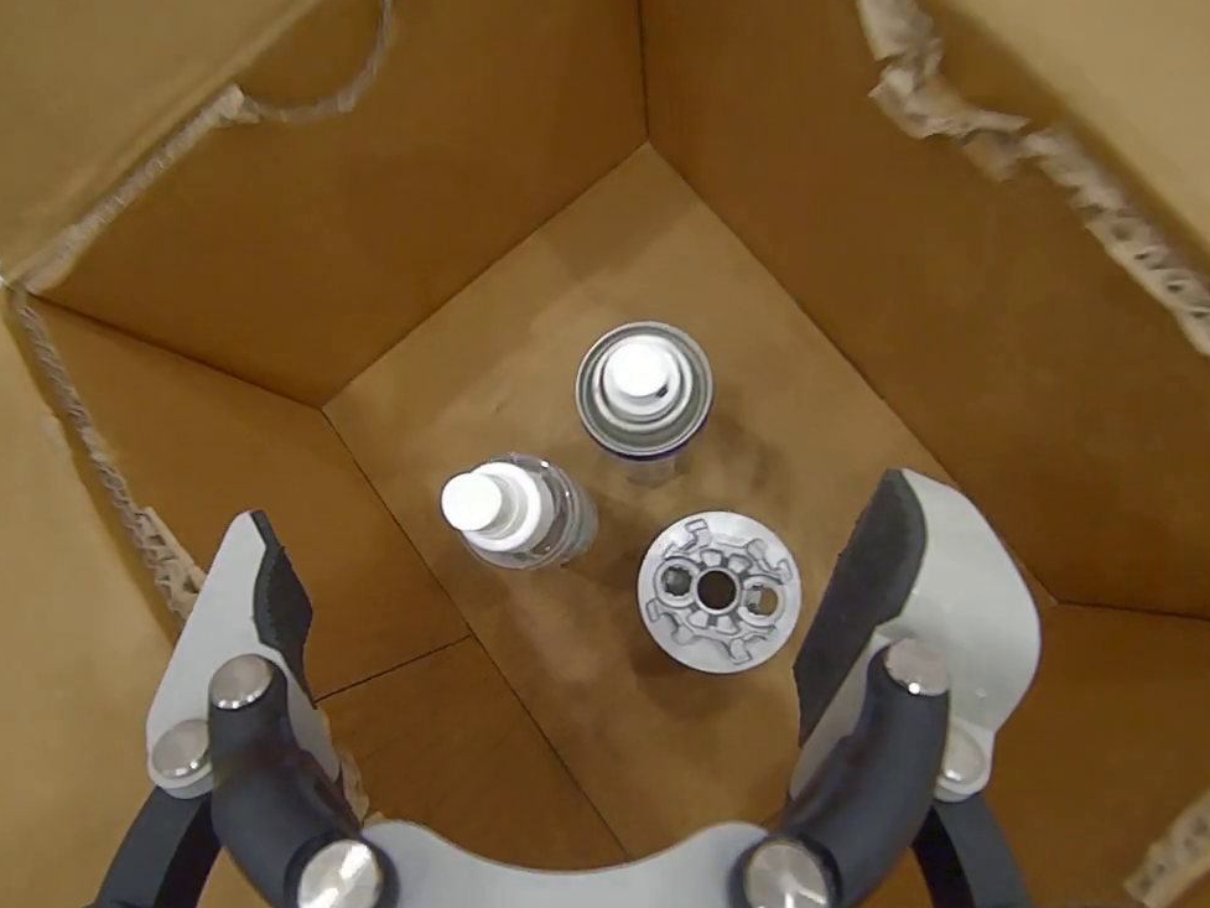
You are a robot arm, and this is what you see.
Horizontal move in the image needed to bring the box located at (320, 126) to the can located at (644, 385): right.
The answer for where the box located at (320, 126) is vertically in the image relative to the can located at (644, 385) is up.
